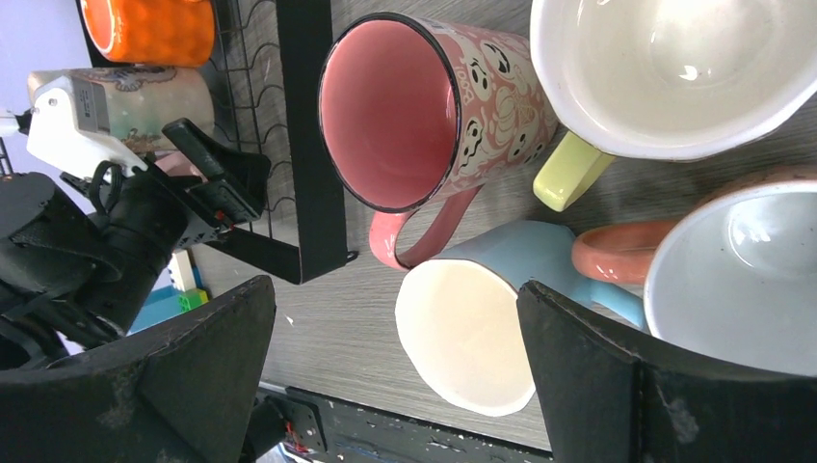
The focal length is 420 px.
<question>If you guide a person sharing the camera's view toward the orange mug located at (145, 31) by clock directions, with 12 straight ahead, is it closer to 9 o'clock or 3 o'clock?</question>
<answer>9 o'clock</answer>
<question>Mirror the photo across its vertical centre line. From the pink mug located at (437, 118), which way is the orange mug located at (145, 31) now, left or right?</question>
<answer>right</answer>
